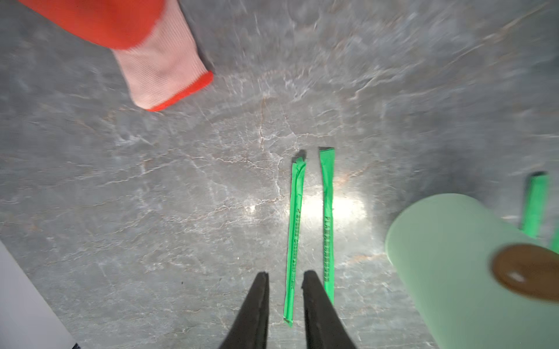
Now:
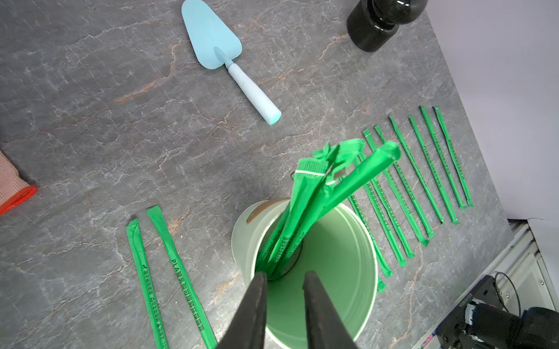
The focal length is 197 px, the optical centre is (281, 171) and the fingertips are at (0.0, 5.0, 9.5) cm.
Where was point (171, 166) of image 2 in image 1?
[372, 98]
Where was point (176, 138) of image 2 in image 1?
[400, 49]
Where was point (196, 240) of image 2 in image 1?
[356, 205]
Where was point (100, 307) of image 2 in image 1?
[251, 224]
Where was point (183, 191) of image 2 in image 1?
[369, 141]
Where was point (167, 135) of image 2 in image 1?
[388, 39]
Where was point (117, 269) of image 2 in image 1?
[272, 199]
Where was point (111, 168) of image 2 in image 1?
[296, 74]
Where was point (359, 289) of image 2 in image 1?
out of view
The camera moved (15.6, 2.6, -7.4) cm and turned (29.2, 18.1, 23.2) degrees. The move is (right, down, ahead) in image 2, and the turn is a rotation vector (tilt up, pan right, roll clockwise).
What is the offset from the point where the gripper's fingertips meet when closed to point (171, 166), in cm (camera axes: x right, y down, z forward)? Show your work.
Same point in image 1: (372, 98)
Lens distortion: small
With the camera's turn undone = (372, 98) rotated by (-29.2, -18.1, -23.2) degrees = (289, 187)
Parallax in x = 289 − 171 = 118 px
Pixels from centre = 289 − 281 = 8 px
Depth = (focal length × move right − pixels from centre × move ahead) / parallax = (197 × 15.6 − 8 × (-7.4)) / 118 = (3073.2 − (-59.2)) / 118 = 3132.4 / 118 = 26.5 cm
Right of the camera = (x − centre x) × depth / focal length = (171 − 281) × 26.5 / 197 = -14.8 cm
Down from the camera = (y − centre y) × depth / focal length = (166 − 171) × 26.5 / 197 = -0.7 cm
From the fingertips = (right, down, depth) − fingertips = (-14.8, -0.7, 26.5) − (0.0, 5.0, 9.5) = (-14.8, -5.7, 17.0) cm
Would closing now pinch that exact spot? no
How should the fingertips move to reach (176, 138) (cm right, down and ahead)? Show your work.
Same point in image 1: (400, 49)
Lens distortion: small
With the camera's turn undone = (400, 49) rotated by (-29.2, -18.1, -23.2) degrees = (290, 149)
Parallax in x = 290 − 176 = 114 px
Pixels from centre = 290 − 281 = 9 px
Depth = (focal length × move right − pixels from centre × move ahead) / parallax = (197 × 15.6 − 9 × (-7.4)) / 114 = (3073.2 − (-66.6)) / 114 = 3139.8 / 114 = 27.5 cm
Right of the camera ≈ -14.8 cm
Down from the camera ≈ -4.4 cm
From the fingertips = (right, down, depth) − fingertips = (-14.8, -4.4, 27.5) − (0.0, 5.0, 9.5) = (-14.8, -9.4, 18.0) cm
Would closing now pinch that exact spot? no
